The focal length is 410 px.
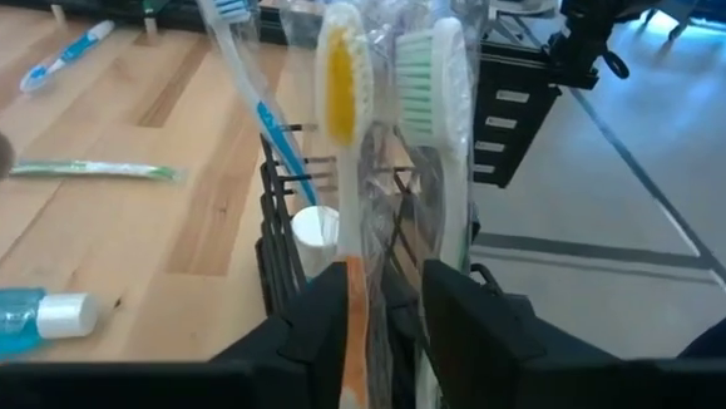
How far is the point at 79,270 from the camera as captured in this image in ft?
0.79

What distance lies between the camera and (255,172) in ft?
1.09

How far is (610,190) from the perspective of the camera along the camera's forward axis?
1962mm

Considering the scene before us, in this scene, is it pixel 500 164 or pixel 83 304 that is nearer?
pixel 83 304

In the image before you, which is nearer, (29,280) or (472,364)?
(472,364)

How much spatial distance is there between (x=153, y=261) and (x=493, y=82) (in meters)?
0.48

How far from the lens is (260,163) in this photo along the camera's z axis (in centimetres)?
34.2

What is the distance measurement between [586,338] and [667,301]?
432mm

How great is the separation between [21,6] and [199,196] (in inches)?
16.40

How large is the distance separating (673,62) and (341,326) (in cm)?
454.6

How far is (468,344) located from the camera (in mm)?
77

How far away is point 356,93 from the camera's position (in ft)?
0.30

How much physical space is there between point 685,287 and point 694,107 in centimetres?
198.6

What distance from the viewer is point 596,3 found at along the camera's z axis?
20.05 inches

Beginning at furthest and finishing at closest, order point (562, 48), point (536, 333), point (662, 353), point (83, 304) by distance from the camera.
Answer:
1. point (662, 353)
2. point (562, 48)
3. point (83, 304)
4. point (536, 333)

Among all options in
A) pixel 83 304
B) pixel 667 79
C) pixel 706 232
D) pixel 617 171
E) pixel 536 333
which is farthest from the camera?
pixel 667 79

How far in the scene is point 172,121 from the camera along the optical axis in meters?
0.36

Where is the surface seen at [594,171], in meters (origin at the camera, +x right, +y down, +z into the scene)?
(1.169, -0.168, 2.065)

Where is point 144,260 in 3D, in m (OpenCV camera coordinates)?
(-0.139, 0.036, 0.254)

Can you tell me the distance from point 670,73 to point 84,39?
13.530 feet

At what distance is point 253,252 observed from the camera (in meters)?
0.27

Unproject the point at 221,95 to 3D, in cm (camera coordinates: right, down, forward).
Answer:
(-14.4, -11.0, 40.8)
